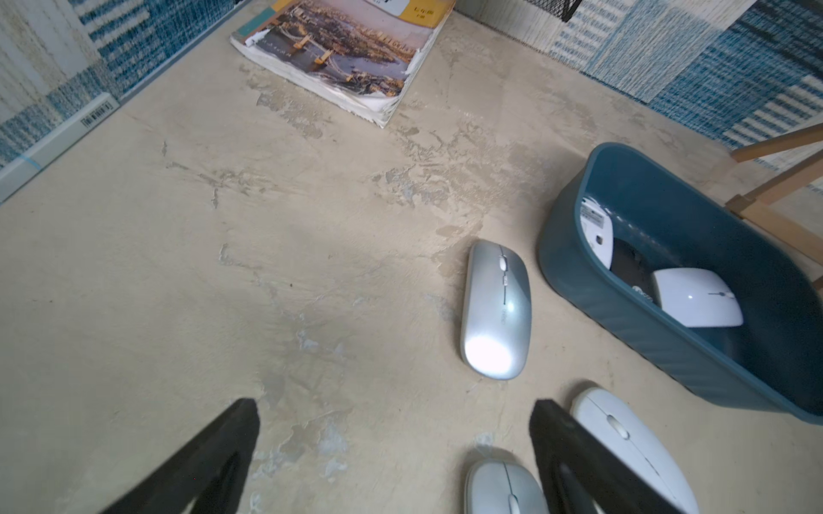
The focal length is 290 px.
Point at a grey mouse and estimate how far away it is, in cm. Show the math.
Location: (495, 334)
Edges: (492, 378), (503, 247)
Size in the image = √((503 − 492)² + (378 − 247)²) = 131 px
Real size ≈ 10.3 cm
Distance from the camera = focal length × real size / size in the image = 290 × 10.3 / 131 = 22.8 cm
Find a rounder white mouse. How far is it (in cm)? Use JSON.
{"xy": [601, 411], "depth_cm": 21.9}
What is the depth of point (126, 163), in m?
0.22
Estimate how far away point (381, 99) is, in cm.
29.3
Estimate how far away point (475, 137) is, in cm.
33.0
